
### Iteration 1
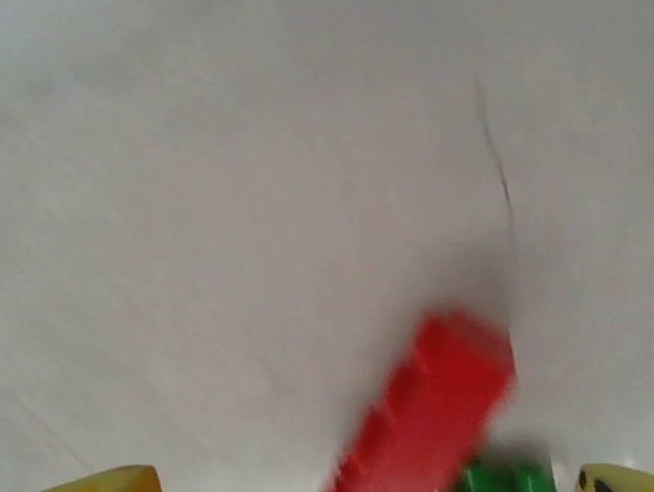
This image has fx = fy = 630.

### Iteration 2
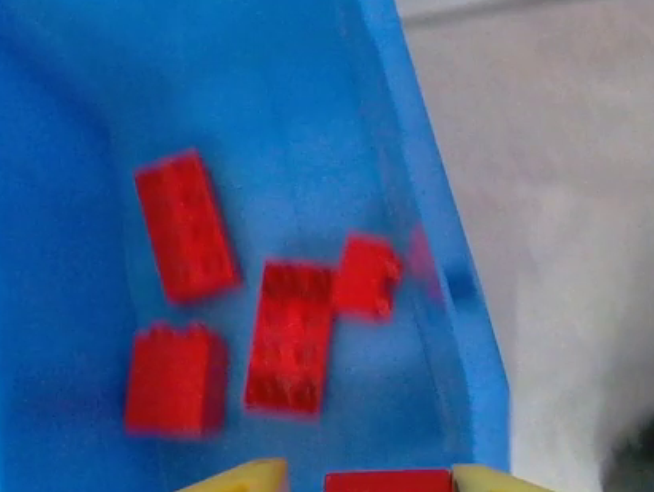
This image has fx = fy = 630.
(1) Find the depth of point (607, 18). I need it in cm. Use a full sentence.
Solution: Point (607, 18) has a depth from the camera of 31.2 centimeters.
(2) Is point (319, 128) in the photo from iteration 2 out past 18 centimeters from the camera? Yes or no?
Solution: Yes
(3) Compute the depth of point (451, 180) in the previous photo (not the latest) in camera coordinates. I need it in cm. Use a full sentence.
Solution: Point (451, 180) in the previous photo (not the latest) has a depth from the camera of 16.7 centimeters.
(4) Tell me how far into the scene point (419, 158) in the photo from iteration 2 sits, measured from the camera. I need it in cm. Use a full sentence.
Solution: The distance from the camera to point (419, 158) in the photo from iteration 2 comes out to 18.2 centimeters.
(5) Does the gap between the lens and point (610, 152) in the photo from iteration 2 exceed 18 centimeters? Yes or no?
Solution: Yes
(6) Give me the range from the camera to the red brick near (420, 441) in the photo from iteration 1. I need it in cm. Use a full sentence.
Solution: The depth of the red brick near (420, 441) in the photo from iteration 1 is 14.8 centimeters.
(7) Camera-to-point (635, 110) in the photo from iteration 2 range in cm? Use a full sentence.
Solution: Point (635, 110) in the photo from iteration 2 appears at a camera distance of 29.6 centimeters.
